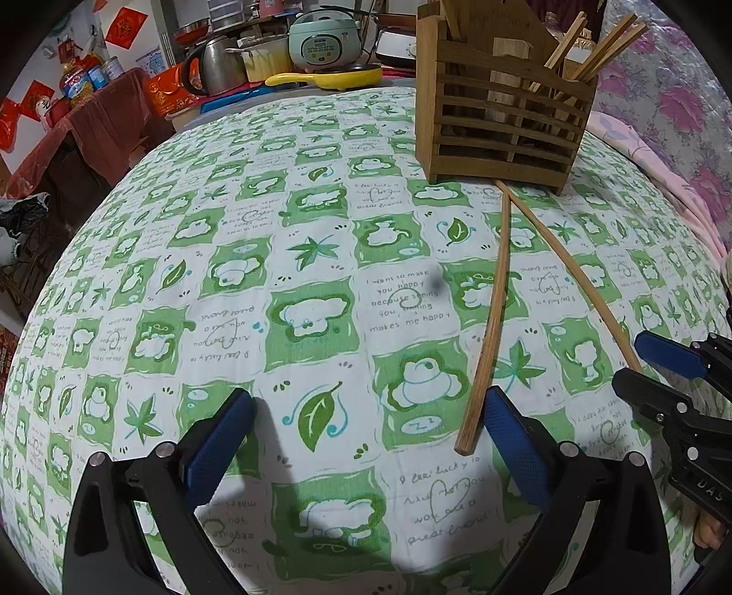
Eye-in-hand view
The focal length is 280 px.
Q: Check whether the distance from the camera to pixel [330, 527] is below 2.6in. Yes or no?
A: no
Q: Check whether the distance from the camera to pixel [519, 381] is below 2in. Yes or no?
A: no
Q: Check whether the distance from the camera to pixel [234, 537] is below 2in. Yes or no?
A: no
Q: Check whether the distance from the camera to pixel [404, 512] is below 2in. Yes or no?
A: no
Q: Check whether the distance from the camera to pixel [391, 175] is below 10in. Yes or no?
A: yes
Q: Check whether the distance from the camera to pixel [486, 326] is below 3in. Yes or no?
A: no
